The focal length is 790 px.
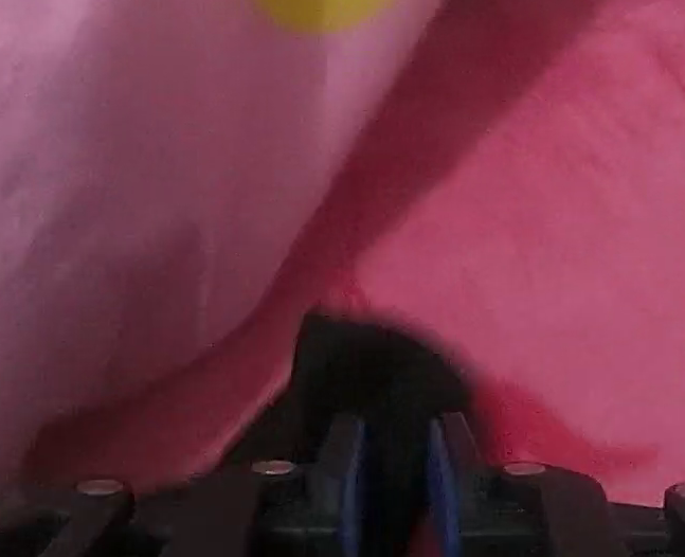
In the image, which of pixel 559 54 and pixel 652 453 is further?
pixel 559 54

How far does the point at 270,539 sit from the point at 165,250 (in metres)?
0.109

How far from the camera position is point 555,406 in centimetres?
22.8

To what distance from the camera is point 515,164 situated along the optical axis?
29.2cm

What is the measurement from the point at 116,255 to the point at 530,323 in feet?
0.440

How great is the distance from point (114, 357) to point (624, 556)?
148 millimetres

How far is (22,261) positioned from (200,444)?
3.64 inches

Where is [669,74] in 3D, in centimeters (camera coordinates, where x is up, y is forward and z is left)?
(8.5, 30.3, -13.6)

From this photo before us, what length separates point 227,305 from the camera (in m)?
0.215

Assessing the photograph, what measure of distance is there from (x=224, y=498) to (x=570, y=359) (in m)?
0.167

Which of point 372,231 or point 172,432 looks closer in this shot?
point 172,432

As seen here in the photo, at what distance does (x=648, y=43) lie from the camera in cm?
31.6

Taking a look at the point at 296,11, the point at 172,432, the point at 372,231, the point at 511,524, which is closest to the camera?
the point at 511,524

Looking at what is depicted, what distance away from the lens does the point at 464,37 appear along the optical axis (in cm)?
34.8

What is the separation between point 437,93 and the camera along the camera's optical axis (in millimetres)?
326

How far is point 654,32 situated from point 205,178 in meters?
0.231

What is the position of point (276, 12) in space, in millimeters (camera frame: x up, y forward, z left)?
(66, 189, 17)

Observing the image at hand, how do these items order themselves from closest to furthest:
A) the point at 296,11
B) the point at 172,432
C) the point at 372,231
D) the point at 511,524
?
the point at 511,524 < the point at 296,11 < the point at 172,432 < the point at 372,231

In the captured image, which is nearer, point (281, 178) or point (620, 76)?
point (281, 178)

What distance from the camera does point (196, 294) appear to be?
20.4cm

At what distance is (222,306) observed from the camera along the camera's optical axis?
0.701 feet

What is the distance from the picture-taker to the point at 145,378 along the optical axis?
21.0cm

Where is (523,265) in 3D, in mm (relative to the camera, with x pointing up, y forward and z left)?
(4, 263, -61)
